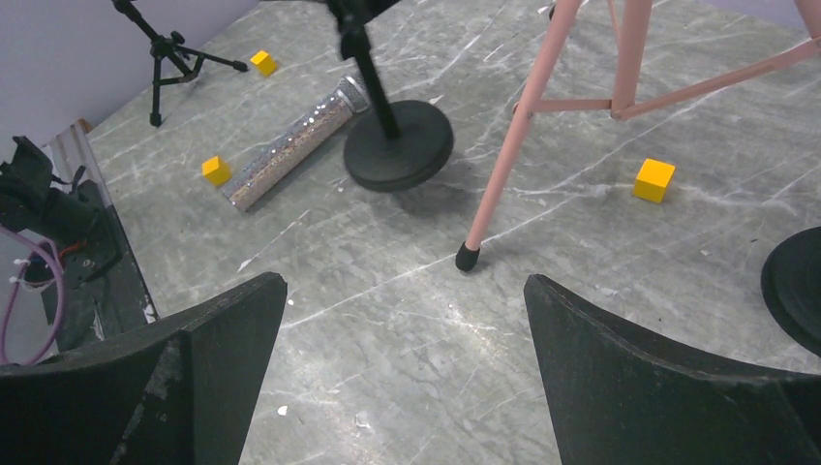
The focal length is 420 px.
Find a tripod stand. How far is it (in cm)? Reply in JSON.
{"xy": [167, 46], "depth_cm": 64.7}
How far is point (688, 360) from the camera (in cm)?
7.3
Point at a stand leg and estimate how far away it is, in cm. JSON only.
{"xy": [557, 34], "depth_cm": 26.9}
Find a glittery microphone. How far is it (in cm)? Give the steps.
Pixel: (323, 120)
Endpoints: (286, 131), (307, 154)
Size in the image = √((307 − 286)² + (154 − 131)²) = 31 px
True size ≈ 3.7 cm
Depth = focal length × true size ÷ size in the image = 420 × 3.7 ÷ 31 = 50.1 cm
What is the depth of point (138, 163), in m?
0.65
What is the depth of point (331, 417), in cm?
36.9
